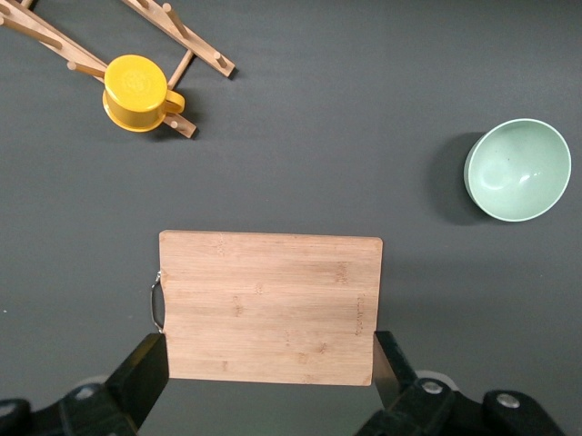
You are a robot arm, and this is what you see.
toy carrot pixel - Not found
